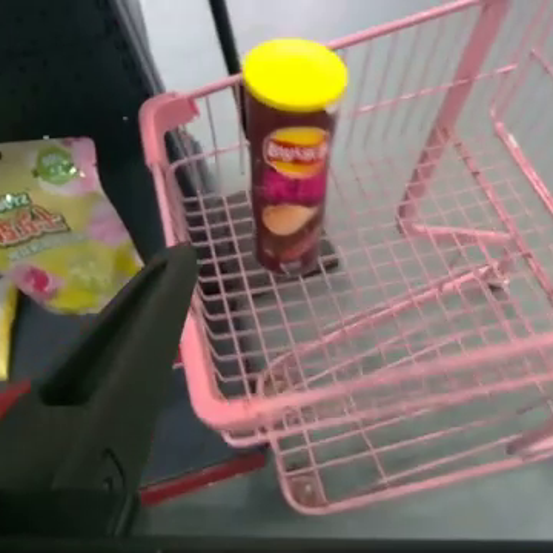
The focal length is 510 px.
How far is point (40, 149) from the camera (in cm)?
44.7
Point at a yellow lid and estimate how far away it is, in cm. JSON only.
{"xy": [294, 71], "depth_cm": 33.3}
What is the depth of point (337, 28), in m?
1.583
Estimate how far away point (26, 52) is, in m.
0.591
